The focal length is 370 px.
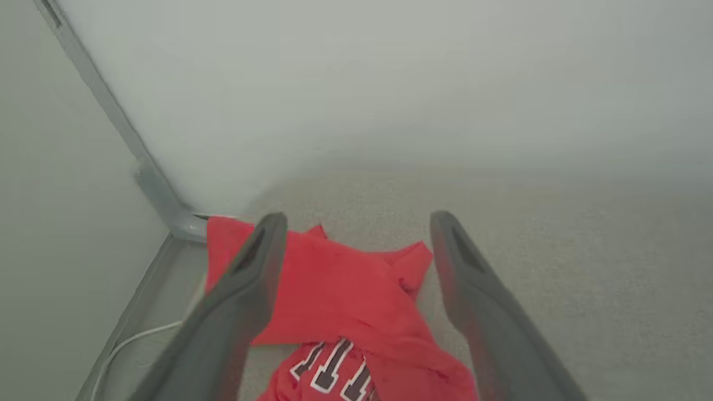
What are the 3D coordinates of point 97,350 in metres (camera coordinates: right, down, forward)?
(-0.433, 0.251, 0.613)

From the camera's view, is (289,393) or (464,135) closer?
(289,393)

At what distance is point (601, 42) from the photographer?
15.47 inches

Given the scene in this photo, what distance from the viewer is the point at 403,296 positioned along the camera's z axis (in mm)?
238

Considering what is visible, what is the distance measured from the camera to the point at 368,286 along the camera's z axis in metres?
0.240

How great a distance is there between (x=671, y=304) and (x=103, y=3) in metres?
0.718

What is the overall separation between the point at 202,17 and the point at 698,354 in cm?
61.4

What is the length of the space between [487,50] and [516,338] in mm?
437

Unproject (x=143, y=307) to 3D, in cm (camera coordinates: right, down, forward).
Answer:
(-40.2, 20.2, 69.6)

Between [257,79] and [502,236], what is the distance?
1.301 ft

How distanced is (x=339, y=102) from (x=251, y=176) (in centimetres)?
25.6

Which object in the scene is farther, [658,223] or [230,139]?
[230,139]

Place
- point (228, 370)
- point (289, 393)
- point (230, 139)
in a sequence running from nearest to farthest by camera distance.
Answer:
point (228, 370), point (289, 393), point (230, 139)

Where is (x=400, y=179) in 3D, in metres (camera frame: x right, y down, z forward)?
(0.051, -0.025, 0.426)

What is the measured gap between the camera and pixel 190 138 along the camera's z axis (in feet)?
2.124

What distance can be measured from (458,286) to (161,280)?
0.783 meters

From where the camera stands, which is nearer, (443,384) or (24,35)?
(443,384)

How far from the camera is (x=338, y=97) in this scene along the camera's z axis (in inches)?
20.52

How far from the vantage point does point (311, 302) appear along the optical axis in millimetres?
248

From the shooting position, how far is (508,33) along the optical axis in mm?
409

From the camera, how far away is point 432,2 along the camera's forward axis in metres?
0.404

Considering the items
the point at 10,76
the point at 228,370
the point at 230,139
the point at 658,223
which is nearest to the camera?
the point at 228,370

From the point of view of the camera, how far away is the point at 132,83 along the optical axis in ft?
1.912
